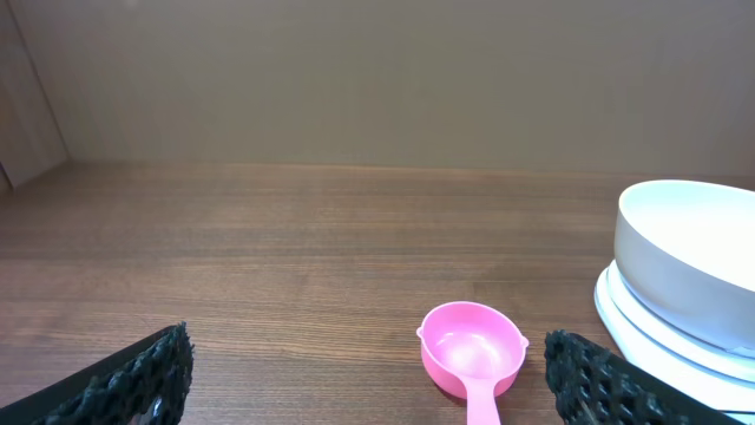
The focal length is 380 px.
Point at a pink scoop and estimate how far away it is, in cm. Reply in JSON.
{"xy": [472, 351], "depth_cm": 30.0}
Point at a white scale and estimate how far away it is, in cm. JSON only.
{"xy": [661, 337], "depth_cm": 27.6}
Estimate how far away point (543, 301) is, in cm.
35.4
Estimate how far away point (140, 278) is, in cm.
37.2
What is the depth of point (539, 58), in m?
0.530
